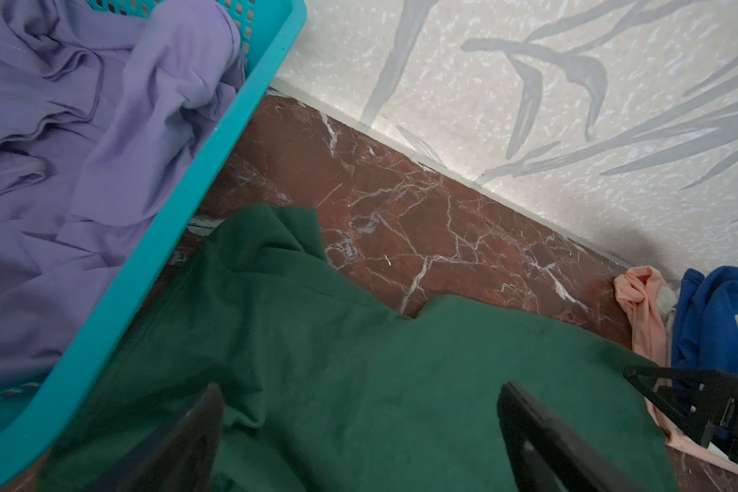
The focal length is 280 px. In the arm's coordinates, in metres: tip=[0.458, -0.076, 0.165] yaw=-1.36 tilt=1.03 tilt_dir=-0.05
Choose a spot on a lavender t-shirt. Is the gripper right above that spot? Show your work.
Lavender t-shirt: pixel (71, 143)
Going straight down, the gripper lands at: (282, 407)
Gap right in the image ≈ -0.186 m
Gap up in the image ≈ 0.171 m
Image right, in the arm's axes = (cos(yaw), sin(yaw)) = (cos(-1.36), sin(-1.36)) = (0.209, -0.978)
Image up, in the arm's axes = (-sin(yaw), cos(yaw)) = (0.978, 0.209)
Move = gap right * image right + gap up * image up = -0.186 * (0.209, -0.978) + 0.171 * (0.978, 0.209) = (0.128, 0.218) m
New position = tip + move = (0.458, -0.076) + (0.128, 0.218) = (0.586, 0.142) m
Length of the move = sqrt(0.128^2 + 0.218^2) = 0.253 m
Lined up (within 0.02 m)? 0.253 >= 0.02, so no
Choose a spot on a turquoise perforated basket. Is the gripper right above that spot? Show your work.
Turquoise perforated basket: pixel (180, 206)
Going straight down, the gripper lands at: (282, 407)
Gap right in the image ≈ -0.079 m
Gap up in the image ≈ 0.083 m
Image right, in the arm's axes = (cos(yaw), sin(yaw)) = (cos(-1.36), sin(-1.36)) = (0.209, -0.978)
Image up, in the arm's axes = (-sin(yaw), cos(yaw)) = (0.978, 0.209)
Move = gap right * image right + gap up * image up = -0.079 * (0.209, -0.978) + 0.083 * (0.978, 0.209) = (0.065, 0.095) m
New position = tip + move = (0.458, -0.076) + (0.065, 0.095) = (0.523, 0.019) m
Length of the move = sqrt(0.065^2 + 0.095^2) = 0.115 m
Lined up (within 0.02 m)? 0.115 >= 0.02, so no
